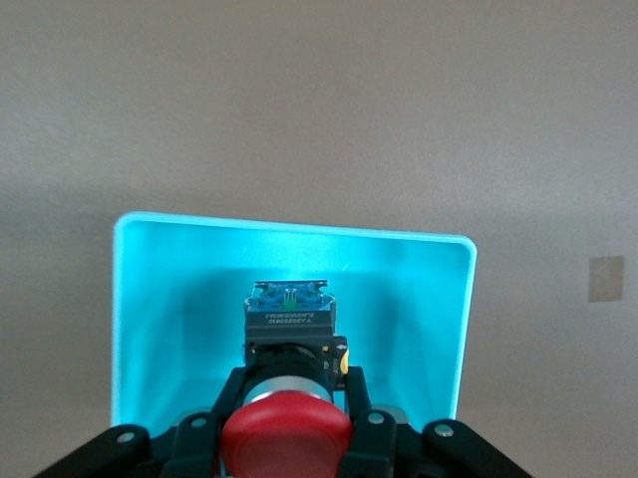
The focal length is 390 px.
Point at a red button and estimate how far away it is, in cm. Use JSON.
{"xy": [286, 438], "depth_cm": 10.4}
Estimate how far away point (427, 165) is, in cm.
22.4
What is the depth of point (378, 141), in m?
0.220
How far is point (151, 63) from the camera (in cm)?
20.3
